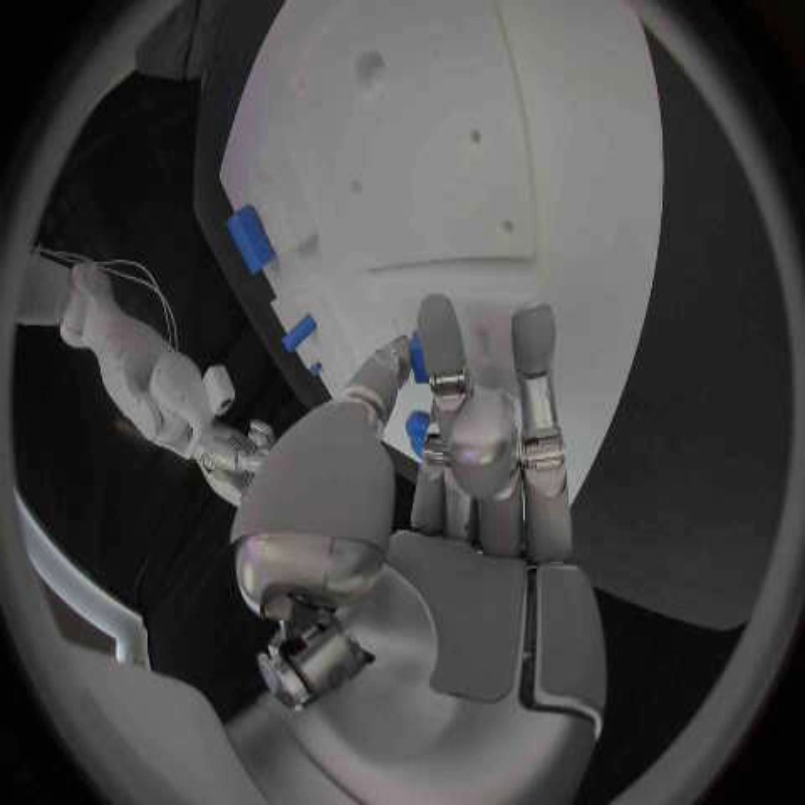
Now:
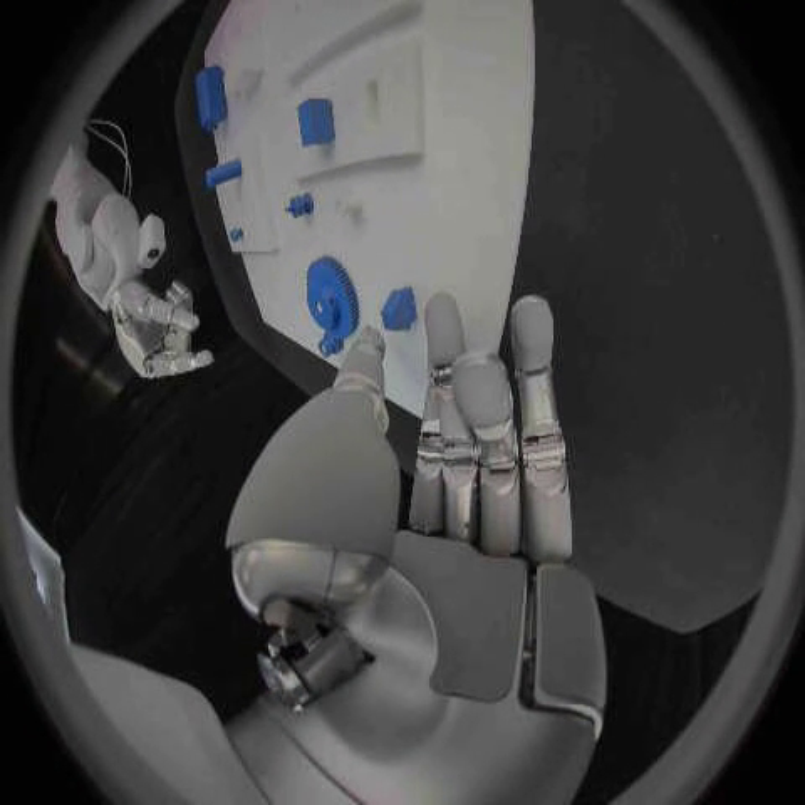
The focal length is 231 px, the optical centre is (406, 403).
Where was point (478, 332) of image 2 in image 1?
[567, 486]
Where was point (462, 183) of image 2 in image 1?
[565, 405]
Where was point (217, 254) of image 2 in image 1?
[277, 359]
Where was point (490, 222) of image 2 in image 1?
[585, 431]
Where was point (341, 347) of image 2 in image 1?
hidden
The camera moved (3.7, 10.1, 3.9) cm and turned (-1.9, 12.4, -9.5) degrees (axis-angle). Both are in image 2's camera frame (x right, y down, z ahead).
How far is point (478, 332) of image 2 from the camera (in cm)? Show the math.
Match in image 1: (567, 486)
Lens distortion: too large to triangulate
Estimated depth ≈ 14.0 cm
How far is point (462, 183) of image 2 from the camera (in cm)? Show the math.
Match in image 1: (565, 405)
Lens distortion: too large to triangulate
Estimated depth ≈ 9.7 cm
